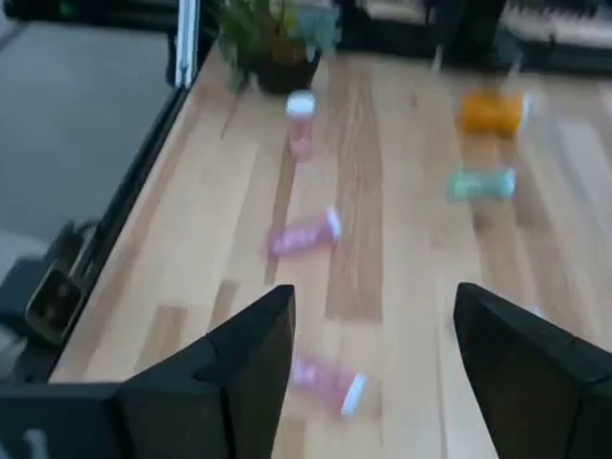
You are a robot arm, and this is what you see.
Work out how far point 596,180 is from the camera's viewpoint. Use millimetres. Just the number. 421
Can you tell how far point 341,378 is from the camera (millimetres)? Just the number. 292
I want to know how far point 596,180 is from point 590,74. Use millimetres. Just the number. 226
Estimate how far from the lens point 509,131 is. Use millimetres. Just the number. 462
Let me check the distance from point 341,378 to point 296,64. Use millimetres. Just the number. 334
